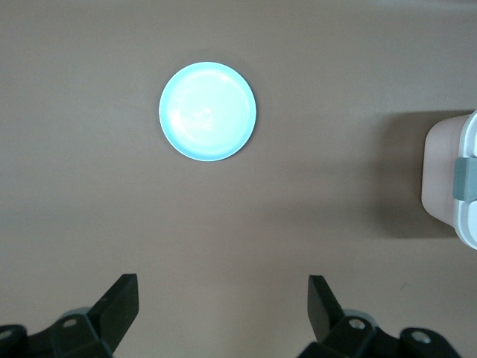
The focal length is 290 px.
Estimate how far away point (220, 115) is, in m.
0.563
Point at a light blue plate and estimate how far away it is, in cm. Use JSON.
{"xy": [207, 108], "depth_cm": 56.3}
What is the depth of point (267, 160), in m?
0.580
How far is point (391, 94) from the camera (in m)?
0.557
